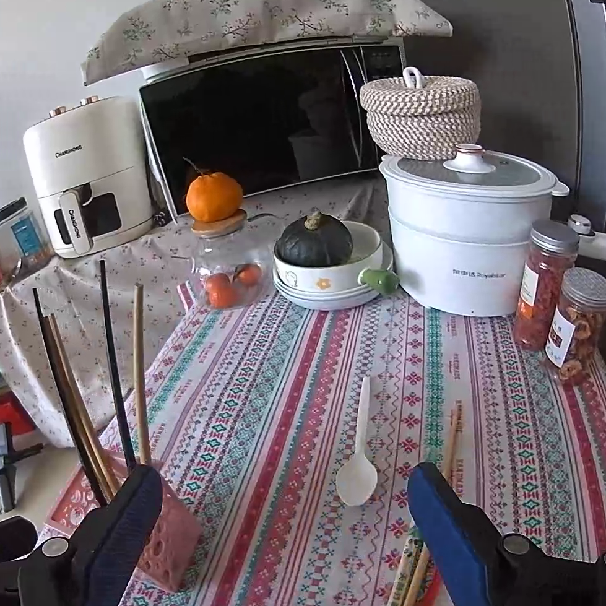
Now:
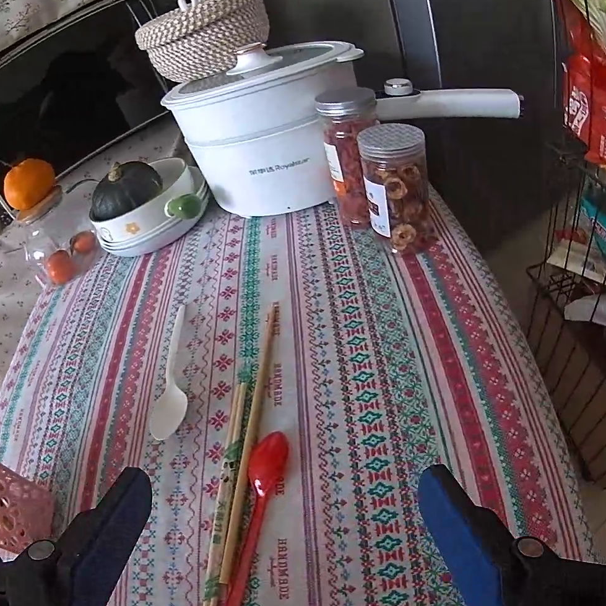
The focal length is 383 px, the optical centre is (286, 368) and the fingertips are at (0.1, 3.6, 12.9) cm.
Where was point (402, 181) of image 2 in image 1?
[588, 325]
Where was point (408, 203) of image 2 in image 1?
[584, 344]
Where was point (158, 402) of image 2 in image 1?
[343, 467]
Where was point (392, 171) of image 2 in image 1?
[583, 314]
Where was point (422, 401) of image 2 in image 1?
[571, 516]
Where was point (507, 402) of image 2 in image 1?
out of view
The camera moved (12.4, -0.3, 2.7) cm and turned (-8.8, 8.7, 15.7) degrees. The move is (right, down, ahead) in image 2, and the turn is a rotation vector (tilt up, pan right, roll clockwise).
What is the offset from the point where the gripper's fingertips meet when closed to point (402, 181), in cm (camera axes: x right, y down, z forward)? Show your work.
In image 1: (588, 325)
Lens distortion: too large to triangulate
Depth ≈ 28.0 cm
Right of the camera ≈ 9.6 cm
Down from the camera ≈ -15.5 cm
Offset = (right, down, depth) - fingertips = (9.6, -15.5, 28.0) - (0.1, 3.6, 12.9) = (9.5, -19.1, 15.1) cm
Between the fingers? no
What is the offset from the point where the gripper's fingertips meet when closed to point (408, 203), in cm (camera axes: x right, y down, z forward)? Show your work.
In image 1: (584, 344)
Lens distortion: too large to triangulate
Depth ≈ 29.8 cm
Right of the camera ≈ 10.6 cm
Down from the camera ≈ -14.2 cm
Offset = (right, down, depth) - fingertips = (10.6, -14.2, 29.8) - (0.1, 3.6, 12.9) = (10.5, -17.8, 16.9) cm
Between the fingers? no
